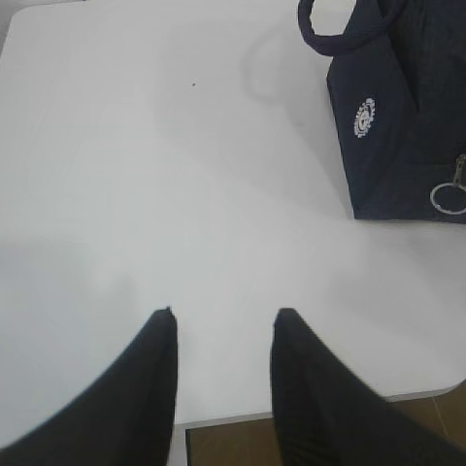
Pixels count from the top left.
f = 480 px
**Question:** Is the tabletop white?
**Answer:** Yes, the tabletop is white.

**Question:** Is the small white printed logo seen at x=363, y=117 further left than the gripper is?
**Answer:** No

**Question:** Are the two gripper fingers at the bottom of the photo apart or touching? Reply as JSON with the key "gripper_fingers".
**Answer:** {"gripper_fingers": "apart"}

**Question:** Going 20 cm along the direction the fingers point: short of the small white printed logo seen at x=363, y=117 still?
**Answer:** Yes

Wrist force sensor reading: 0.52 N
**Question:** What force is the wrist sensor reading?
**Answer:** The wrist force sensor reads 0.52 N.

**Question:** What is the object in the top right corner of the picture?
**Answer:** It is a dark fabric bag with a looped handle.

